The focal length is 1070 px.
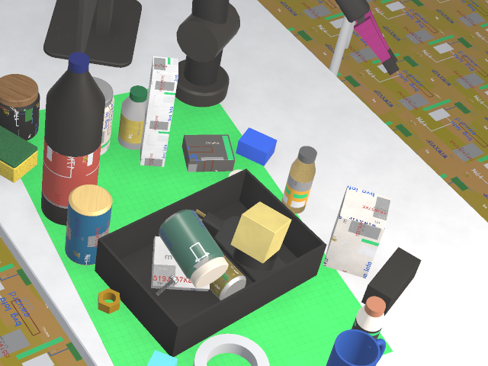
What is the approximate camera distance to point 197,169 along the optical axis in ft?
6.158

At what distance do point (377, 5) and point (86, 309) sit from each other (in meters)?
2.498

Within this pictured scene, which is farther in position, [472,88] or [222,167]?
[472,88]

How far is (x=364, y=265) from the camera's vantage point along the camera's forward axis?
1.749m

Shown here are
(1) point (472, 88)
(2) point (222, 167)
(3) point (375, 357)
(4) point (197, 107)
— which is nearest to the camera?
(3) point (375, 357)

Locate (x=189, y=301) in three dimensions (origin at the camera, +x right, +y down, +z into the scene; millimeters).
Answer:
(-85, 184, 1670)

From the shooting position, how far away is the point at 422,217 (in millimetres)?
1895

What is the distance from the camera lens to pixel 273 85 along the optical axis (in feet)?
6.858

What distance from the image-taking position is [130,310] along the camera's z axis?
164.0 centimetres

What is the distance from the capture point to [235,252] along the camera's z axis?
1.708 meters

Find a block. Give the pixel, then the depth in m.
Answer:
[393, 277], 1.720 m

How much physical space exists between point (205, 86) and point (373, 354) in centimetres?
67.1

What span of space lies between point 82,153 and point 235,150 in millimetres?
379

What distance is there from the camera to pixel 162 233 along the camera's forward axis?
1.625 m

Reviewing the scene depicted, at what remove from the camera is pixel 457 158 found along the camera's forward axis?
10.967 ft

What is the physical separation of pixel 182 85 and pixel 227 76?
0.094m

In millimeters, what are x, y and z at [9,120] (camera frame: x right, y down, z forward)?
(-396, -106, 1815)

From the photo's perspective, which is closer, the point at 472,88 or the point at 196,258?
the point at 196,258
